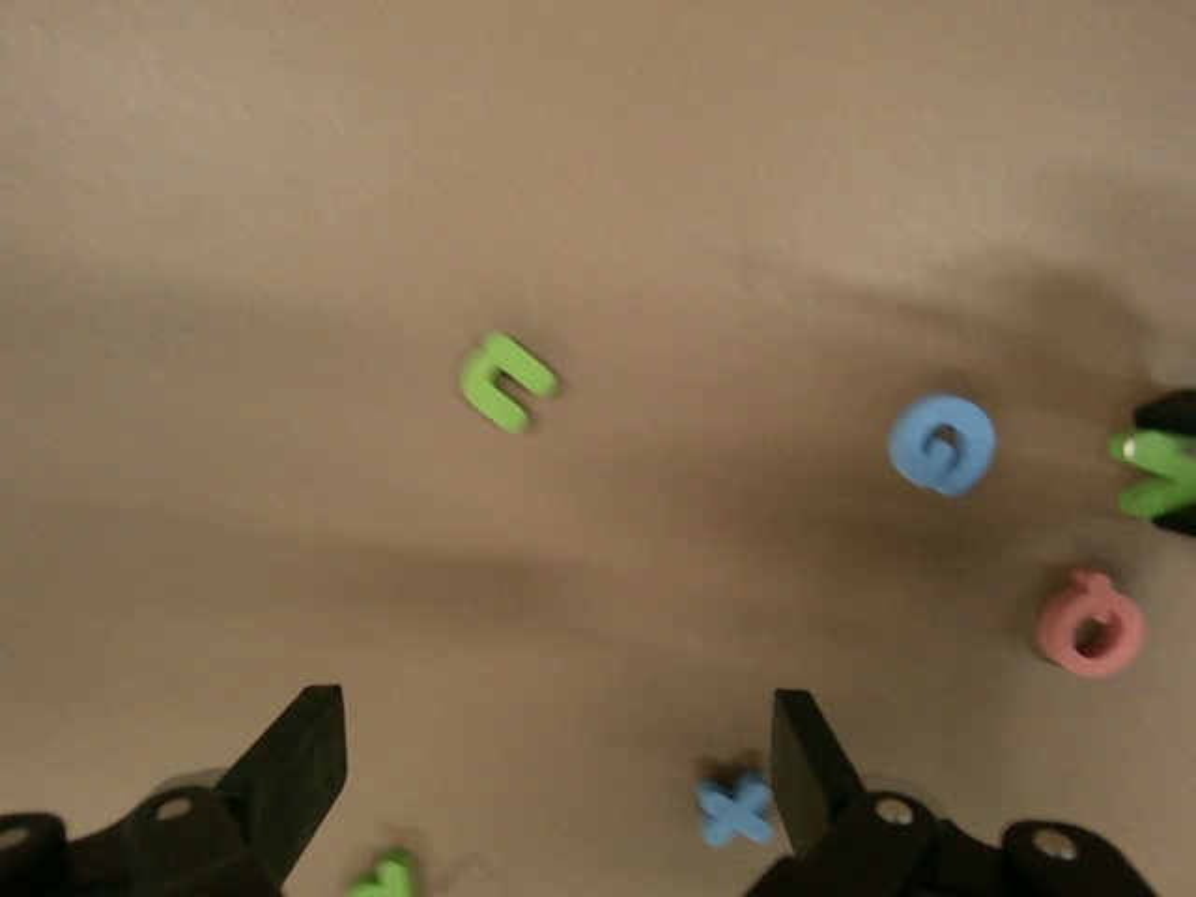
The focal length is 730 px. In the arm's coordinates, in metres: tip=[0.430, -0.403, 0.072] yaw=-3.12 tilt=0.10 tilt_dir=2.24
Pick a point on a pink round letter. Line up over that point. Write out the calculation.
Pink round letter: at (1088, 623)
Going straight down, the gripper lands at: (558, 602)
Gap right in the image ≈ 0.188 m
Gap up in the image ≈ -0.016 m
Image right, in the arm's axes = (cos(yaw), sin(yaw)) = (cos(-3.12), sin(-3.12)) = (-1.000, -0.022)
Image up, in the arm's axes = (-sin(yaw), cos(yaw)) = (0.022, -1.000)
Move = gap right · image right + gap up · image up = 0.188 · (-1.000, -0.022) + (-0.016) · (0.022, -1.000) = (-0.188, 0.012) m
Target = tip + move = (0.430, -0.403) + (-0.188, 0.012) = (0.242, -0.391) m
Distance to move = √((-0.188)² + 0.012²) = 0.188 m
Lined up to begin with (within 0.02 m)? 0.188 ≥ 0.02, so no
